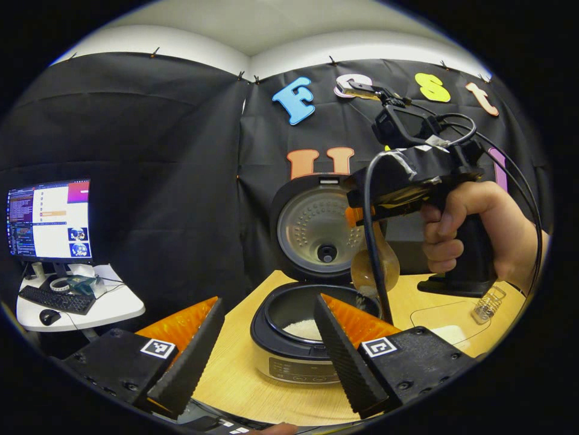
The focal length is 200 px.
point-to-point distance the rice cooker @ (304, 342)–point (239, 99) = 123 cm
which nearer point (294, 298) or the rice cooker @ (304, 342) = the rice cooker @ (304, 342)
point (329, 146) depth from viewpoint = 77 cm
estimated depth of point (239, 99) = 90 cm
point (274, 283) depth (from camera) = 67 cm
